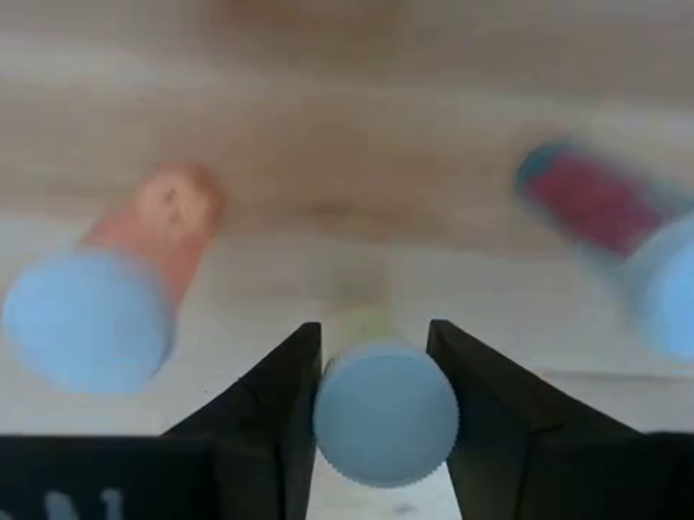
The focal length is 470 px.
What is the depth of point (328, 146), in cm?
12.2
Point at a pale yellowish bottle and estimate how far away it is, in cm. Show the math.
Pixel: (386, 412)
Opposite edges: (354, 481), (417, 346)
Apparent size = √((417 − 354)² + (481 − 346)²) = 149 px
Physical size ≈ 2.6 cm
Depth = focal length × physical size ÷ apparent size = 470 × 2.6 ÷ 149 = 8.2 cm
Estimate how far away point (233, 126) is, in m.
0.119
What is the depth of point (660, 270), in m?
0.073
